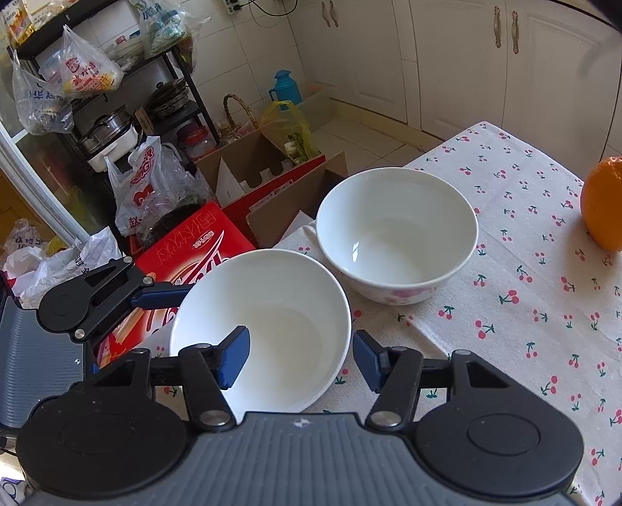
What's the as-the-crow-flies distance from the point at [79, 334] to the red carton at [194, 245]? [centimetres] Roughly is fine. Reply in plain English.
A straight line from the point at [79, 334] to the red carton at [194, 245] would be 39 cm long.
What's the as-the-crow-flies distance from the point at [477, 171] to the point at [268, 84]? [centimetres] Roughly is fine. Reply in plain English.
A straight line from the point at [477, 171] to the point at [268, 84] would be 154 cm long.
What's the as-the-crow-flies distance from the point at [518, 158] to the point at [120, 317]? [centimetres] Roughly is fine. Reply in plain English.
A straight line from the point at [518, 158] to the point at [120, 317] would be 42 cm long.
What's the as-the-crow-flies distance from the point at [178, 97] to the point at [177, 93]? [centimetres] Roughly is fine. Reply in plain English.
A straight line from the point at [178, 97] to the point at [177, 93] would be 2 cm long.
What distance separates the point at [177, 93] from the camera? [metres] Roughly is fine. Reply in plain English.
The point at [177, 93] lies at roughly 1.04 m from the camera.
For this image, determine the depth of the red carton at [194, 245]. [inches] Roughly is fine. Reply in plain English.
Seen from the camera, the red carton at [194, 245] lies at a depth of 20 in.
